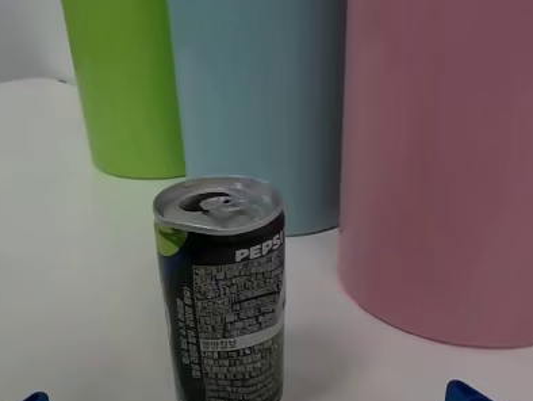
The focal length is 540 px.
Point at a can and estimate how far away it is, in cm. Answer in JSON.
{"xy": [222, 262], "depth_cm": 19.8}
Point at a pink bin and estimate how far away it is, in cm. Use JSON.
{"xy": [459, 134], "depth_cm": 24.2}
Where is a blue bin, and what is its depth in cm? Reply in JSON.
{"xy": [257, 2], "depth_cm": 32.4}
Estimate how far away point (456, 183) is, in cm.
25.3
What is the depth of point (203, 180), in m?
0.229
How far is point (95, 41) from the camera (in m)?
0.457
